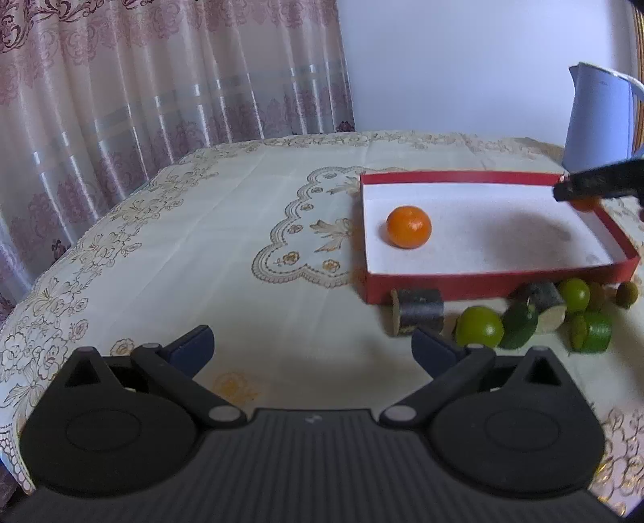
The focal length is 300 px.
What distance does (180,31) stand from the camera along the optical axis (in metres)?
0.625

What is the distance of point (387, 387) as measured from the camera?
0.176 metres

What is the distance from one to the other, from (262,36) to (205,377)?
1.055 m

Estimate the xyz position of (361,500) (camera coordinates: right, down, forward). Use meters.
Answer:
(0.008, 0.041, 0.037)

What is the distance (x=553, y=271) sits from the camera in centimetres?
18.3

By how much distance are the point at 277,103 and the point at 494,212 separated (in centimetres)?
90.3

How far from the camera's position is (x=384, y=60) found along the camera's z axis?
3.391 ft

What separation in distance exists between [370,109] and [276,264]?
1.166 meters

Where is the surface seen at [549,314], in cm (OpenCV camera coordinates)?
(17.3, 4.4, 16.6)

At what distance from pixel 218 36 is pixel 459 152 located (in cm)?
82.7

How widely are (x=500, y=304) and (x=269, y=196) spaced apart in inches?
12.88

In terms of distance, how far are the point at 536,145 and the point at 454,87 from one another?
60.7 cm

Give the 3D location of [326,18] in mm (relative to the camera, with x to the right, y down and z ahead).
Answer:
(59, -1023, 1008)

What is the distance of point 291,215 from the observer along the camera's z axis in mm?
370

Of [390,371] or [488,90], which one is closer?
[390,371]

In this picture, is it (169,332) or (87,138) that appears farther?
(87,138)

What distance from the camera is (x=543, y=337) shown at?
175 millimetres

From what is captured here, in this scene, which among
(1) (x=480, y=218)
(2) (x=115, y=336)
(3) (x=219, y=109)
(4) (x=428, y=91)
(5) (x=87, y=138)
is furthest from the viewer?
(4) (x=428, y=91)

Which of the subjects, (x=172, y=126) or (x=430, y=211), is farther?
(x=172, y=126)

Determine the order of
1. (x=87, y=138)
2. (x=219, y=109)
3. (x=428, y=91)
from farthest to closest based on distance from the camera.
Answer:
(x=428, y=91), (x=219, y=109), (x=87, y=138)

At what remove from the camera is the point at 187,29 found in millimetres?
637

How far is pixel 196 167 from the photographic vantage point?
591mm

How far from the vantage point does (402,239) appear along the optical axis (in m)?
0.271
